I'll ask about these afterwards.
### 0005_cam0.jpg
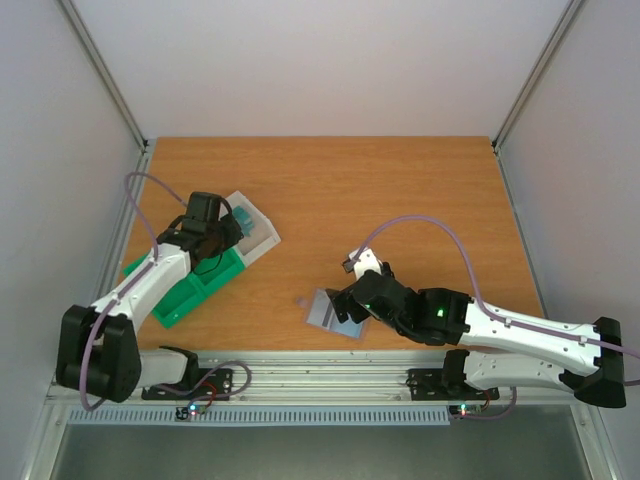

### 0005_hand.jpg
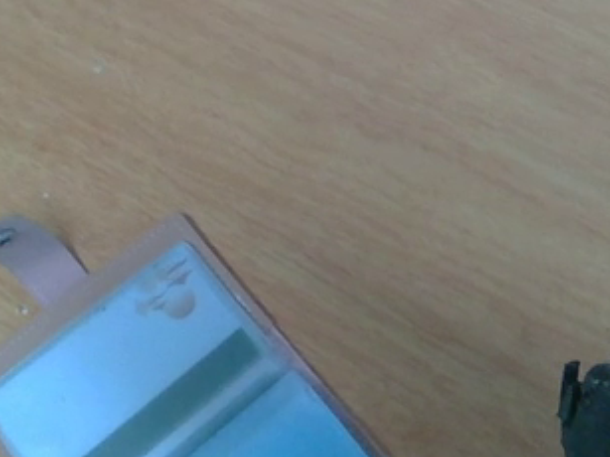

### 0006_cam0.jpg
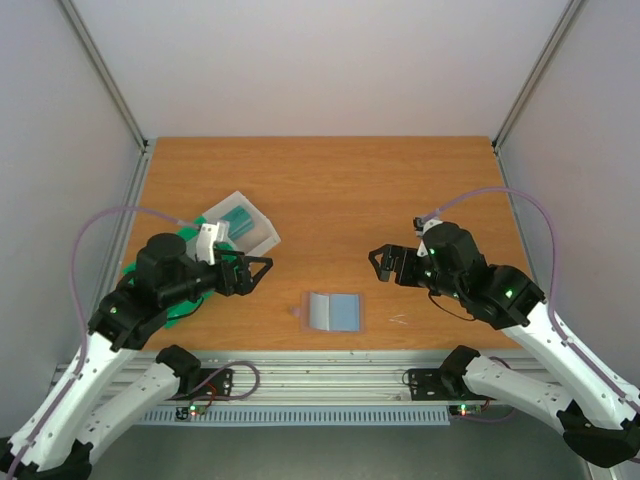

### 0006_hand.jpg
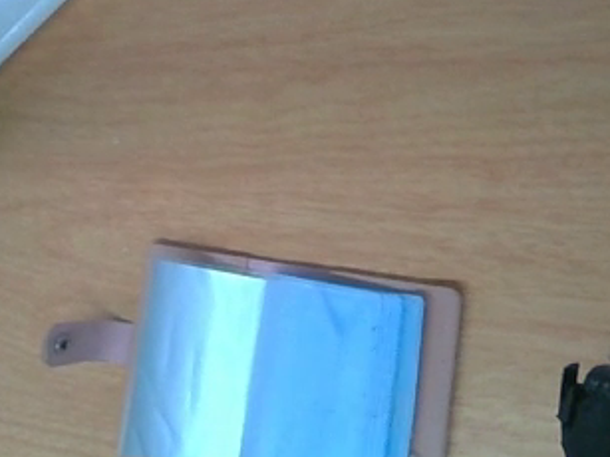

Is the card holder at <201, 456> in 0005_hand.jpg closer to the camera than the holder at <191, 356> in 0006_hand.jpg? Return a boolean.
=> True
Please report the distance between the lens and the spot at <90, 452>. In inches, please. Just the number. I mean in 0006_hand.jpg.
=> 15.8
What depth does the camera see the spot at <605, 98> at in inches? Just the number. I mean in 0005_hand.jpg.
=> 13.3
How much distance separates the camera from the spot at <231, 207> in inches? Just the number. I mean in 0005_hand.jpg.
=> 12.2
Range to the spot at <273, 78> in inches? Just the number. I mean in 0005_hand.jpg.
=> 13.0
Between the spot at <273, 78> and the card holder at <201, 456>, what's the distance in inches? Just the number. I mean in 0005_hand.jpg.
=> 6.0
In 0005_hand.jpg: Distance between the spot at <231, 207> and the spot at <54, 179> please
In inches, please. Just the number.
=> 2.9
